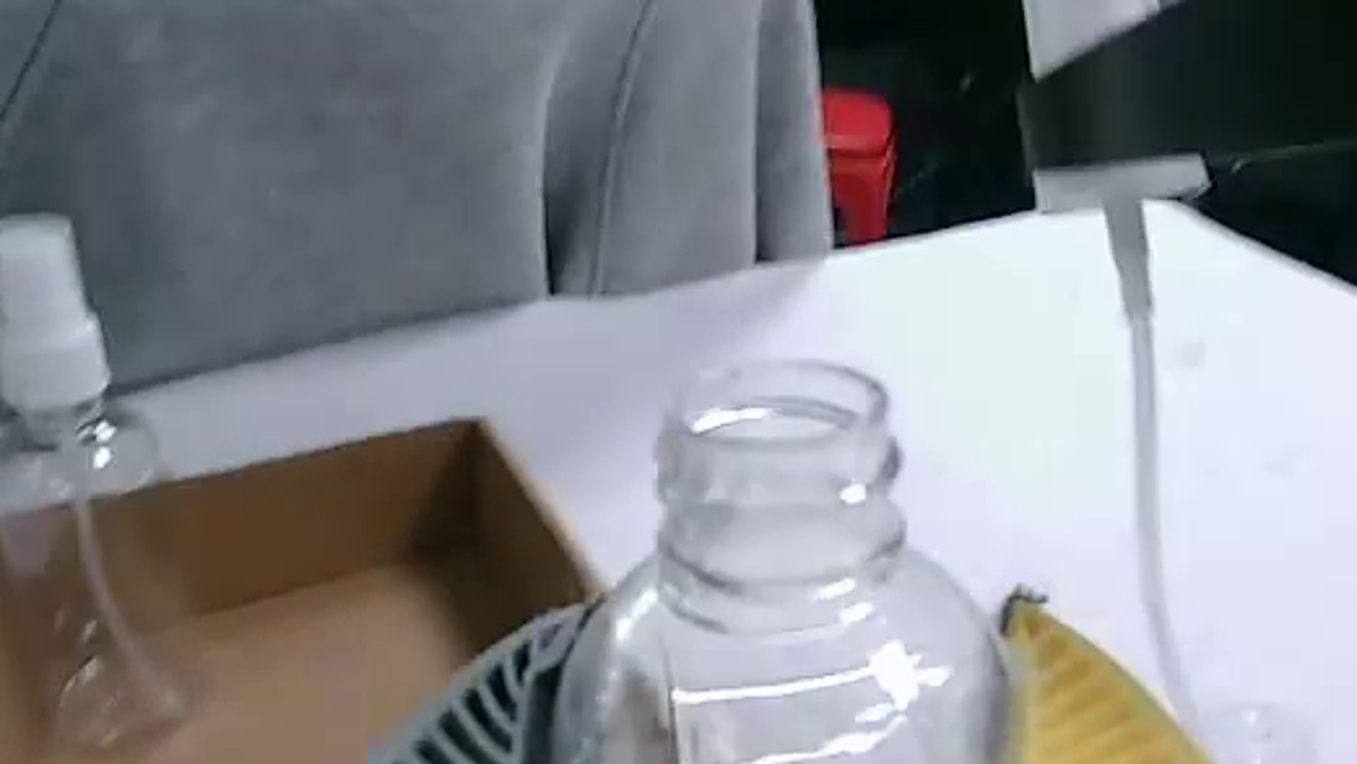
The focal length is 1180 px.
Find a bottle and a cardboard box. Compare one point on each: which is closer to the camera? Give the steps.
Bottle: pixel (788, 700), depth ≈ 9.6 cm
Cardboard box: pixel (362, 565), depth ≈ 38.8 cm
Depths: 9.6 < 38.8
Closer to the camera: bottle
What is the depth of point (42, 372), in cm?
29.6
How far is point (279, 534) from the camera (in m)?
0.373
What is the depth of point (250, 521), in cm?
36.8
